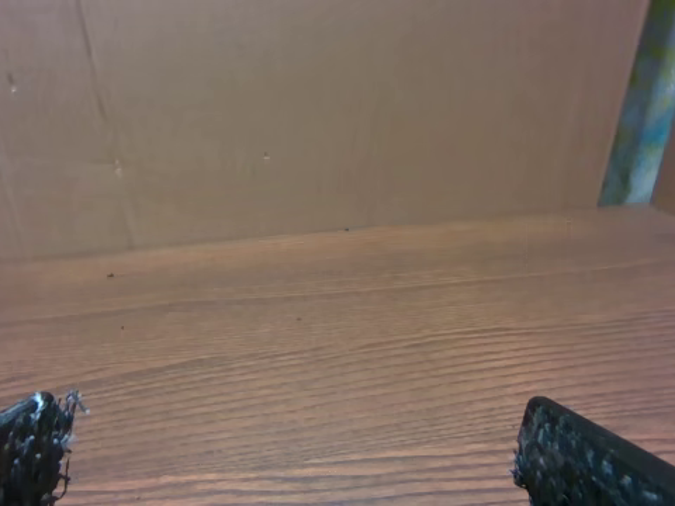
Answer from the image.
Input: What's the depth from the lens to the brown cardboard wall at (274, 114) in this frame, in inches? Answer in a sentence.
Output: The distance between the lens and the brown cardboard wall at (274, 114) is 22.3 in.
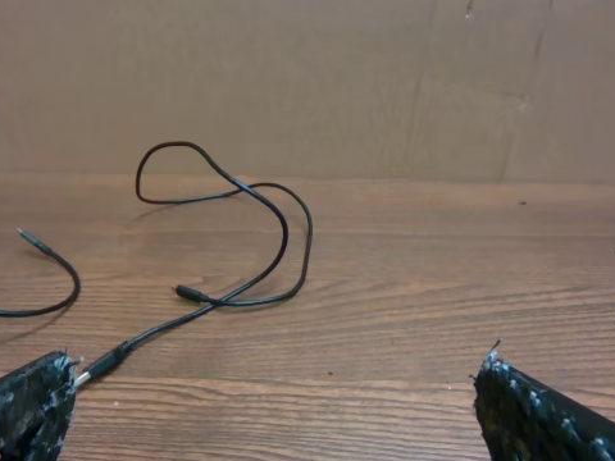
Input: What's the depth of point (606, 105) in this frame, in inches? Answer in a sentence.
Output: The distance between the lens and point (606, 105) is 23.2 in.
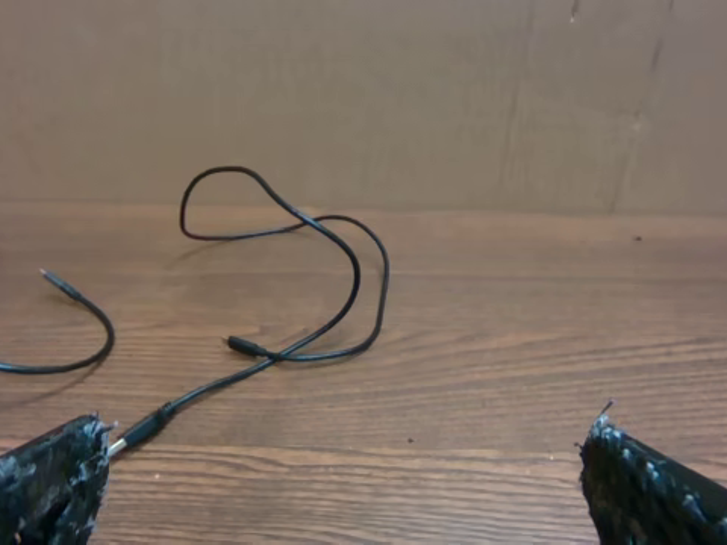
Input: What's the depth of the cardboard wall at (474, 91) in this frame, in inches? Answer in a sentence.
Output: The distance between the lens and the cardboard wall at (474, 91) is 22.0 in.
